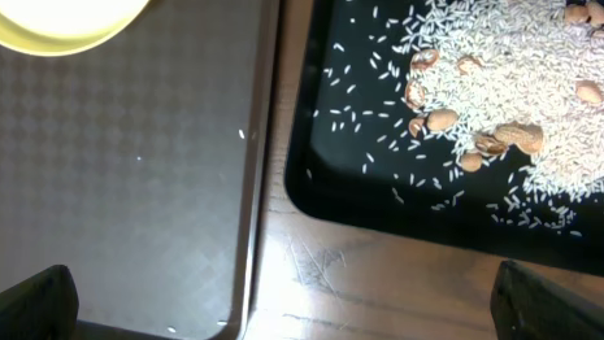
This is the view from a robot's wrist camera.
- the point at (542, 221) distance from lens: 11.3 in
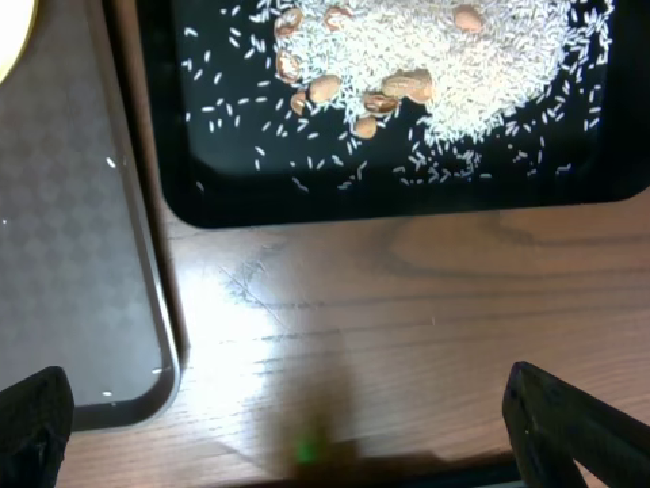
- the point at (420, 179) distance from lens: 11.1 in
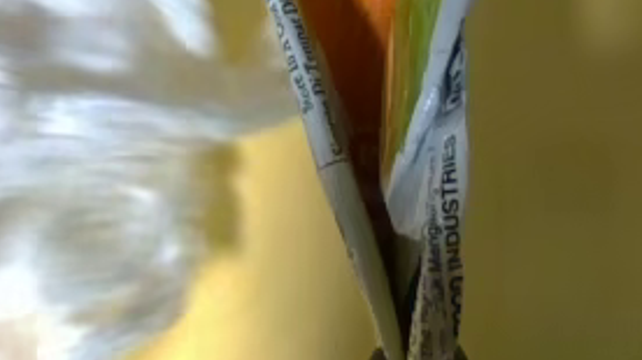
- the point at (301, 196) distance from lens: 4.6 in
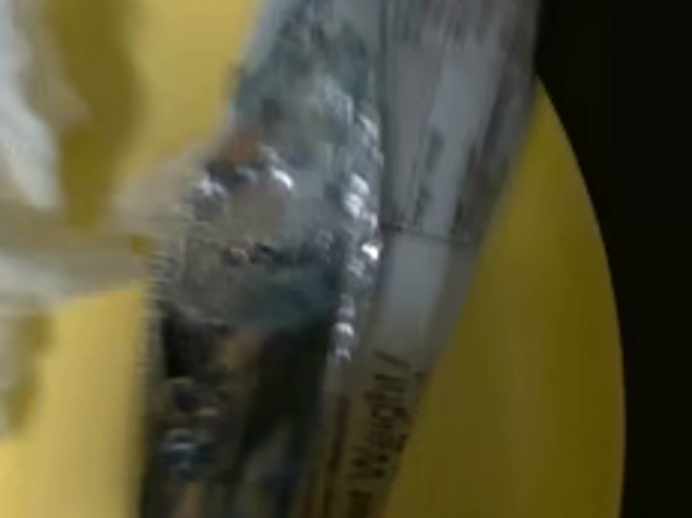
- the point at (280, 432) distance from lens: 3.6 in
